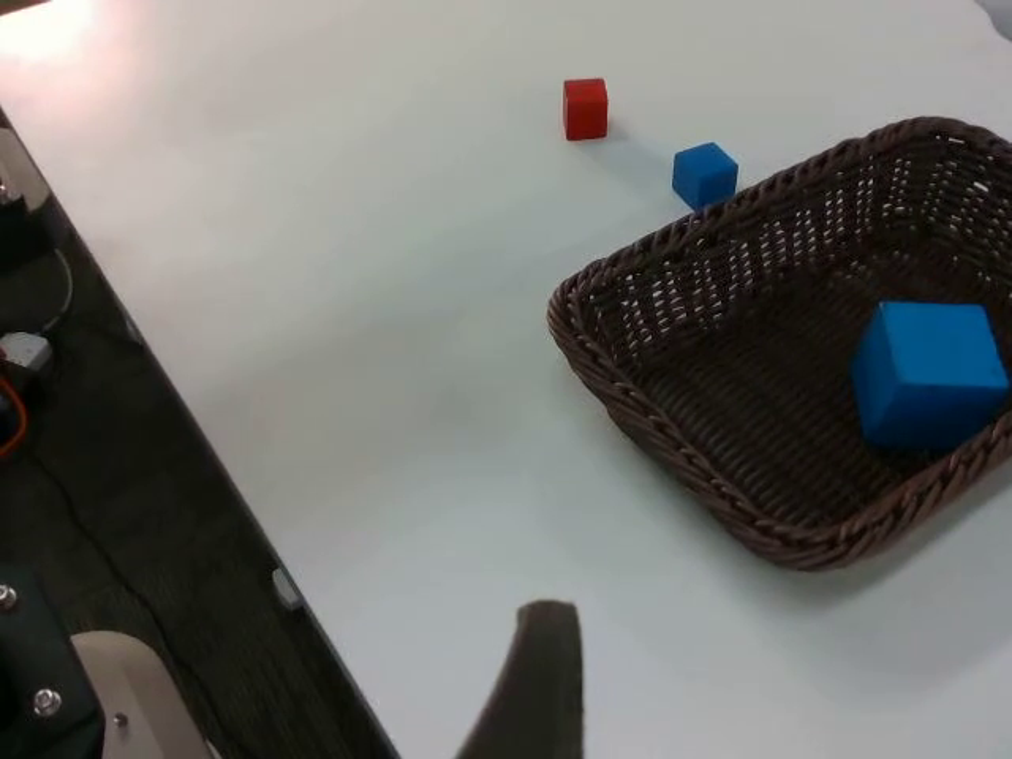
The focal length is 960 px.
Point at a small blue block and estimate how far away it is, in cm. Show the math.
Position in the image: (704, 177)
Endpoints: (672, 186), (736, 163)
Apparent span = sqrt((736 - 672)^2 + (186 - 163)^2) = 68 px
Real span: about 4.3 cm
Distance = focal length * real span / apparent span = 960 * 4.3 / 68 = 60.7 cm
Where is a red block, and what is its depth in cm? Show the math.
Position in the image: (585, 95)
Endpoints: (563, 109), (606, 109)
Apparent span = 606 - 563 = 43 px
Real span: about 2.9 cm
Distance = focal length * real span / apparent span = 960 * 2.9 / 43 = 64.7 cm
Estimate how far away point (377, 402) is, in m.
0.518
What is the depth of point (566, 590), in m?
0.438
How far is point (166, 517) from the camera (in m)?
1.433
